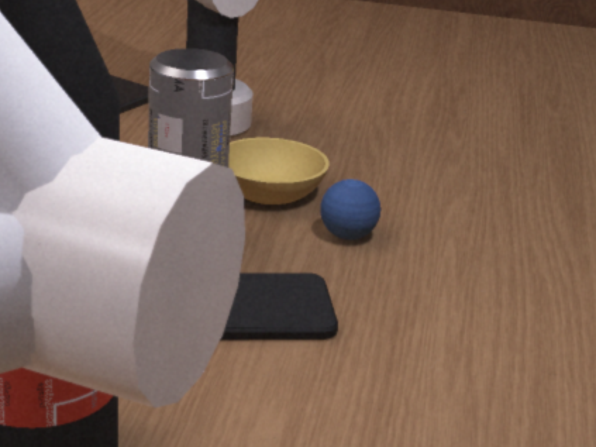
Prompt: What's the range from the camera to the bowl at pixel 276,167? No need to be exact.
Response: I'd say 88 centimetres.

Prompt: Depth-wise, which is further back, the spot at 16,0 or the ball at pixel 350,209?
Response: The ball at pixel 350,209 is deeper.

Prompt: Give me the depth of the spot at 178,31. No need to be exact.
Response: It's about 122 centimetres away.

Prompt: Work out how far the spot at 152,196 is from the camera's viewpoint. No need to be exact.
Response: 28 centimetres, roughly.

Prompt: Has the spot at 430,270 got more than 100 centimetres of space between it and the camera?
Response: No.

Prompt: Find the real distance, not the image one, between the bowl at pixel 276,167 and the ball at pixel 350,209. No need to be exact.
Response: Close to 13 centimetres.

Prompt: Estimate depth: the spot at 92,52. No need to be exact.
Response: Somewhere near 47 centimetres.

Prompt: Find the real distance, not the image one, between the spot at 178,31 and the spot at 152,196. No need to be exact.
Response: Roughly 97 centimetres in a straight line.

